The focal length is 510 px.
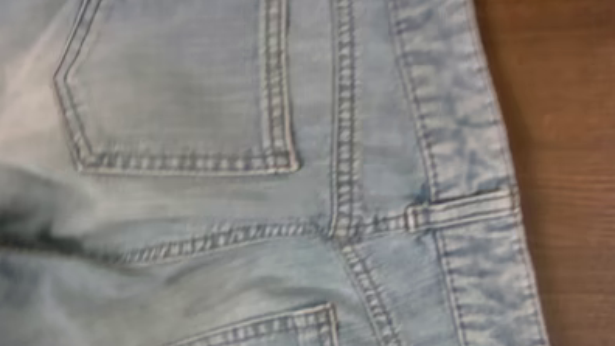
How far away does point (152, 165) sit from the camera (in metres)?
0.29

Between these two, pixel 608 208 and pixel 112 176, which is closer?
pixel 608 208

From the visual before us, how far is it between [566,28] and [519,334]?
153 mm

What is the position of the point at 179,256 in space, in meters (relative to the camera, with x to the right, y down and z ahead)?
(-0.073, 0.048, 0.282)

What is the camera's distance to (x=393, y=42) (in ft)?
0.90

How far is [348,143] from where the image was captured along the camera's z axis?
0.27 m

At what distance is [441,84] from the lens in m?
0.27

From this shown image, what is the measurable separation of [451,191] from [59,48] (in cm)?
24.4

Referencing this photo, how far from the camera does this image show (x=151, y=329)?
281mm

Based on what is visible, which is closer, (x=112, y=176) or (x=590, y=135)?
(x=590, y=135)

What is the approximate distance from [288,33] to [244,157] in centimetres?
7.3

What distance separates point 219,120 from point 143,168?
0.05 metres

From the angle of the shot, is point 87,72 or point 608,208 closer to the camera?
point 608,208

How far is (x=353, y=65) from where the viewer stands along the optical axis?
0.28m

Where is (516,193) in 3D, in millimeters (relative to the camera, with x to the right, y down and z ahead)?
(102, 10, 251)

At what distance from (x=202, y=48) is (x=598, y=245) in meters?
0.23

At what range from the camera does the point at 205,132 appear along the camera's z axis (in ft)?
0.94

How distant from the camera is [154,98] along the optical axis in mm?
292

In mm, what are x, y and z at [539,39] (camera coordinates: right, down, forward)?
(117, -67, 263)

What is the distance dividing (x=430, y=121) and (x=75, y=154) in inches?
8.11

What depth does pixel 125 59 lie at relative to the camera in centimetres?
29.6
